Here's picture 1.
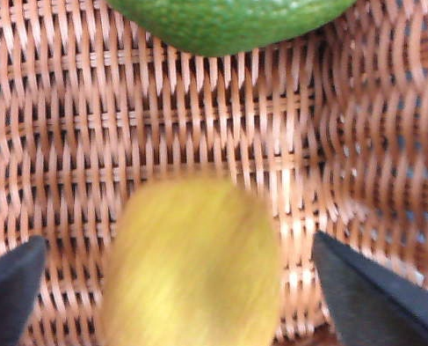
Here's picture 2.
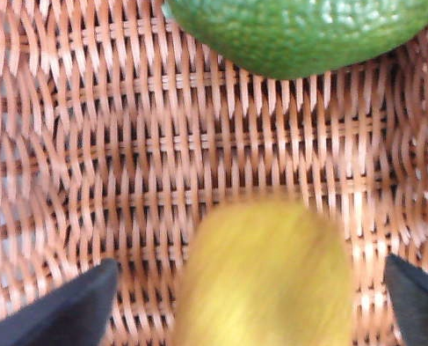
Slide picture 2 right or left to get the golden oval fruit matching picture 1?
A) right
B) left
B
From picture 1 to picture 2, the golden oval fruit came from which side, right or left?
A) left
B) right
A
